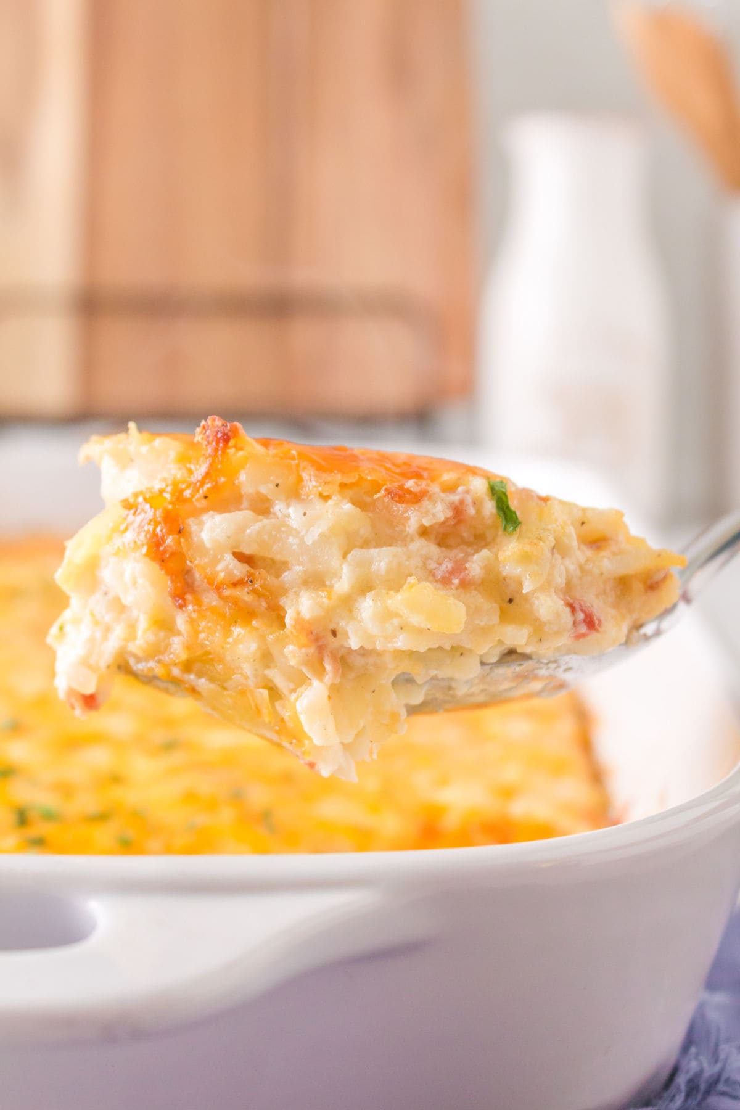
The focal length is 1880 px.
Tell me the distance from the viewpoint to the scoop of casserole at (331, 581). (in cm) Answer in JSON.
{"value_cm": 27.1}

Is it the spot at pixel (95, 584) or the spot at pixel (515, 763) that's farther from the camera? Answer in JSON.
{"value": "spot at pixel (515, 763)"}

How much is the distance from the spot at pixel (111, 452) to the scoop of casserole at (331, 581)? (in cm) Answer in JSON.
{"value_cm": 4.4}

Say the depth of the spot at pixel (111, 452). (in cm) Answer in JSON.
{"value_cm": 29.0}

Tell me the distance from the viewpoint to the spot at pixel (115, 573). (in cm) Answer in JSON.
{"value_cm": 28.2}

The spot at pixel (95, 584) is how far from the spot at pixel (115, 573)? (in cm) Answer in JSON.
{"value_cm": 0.7}

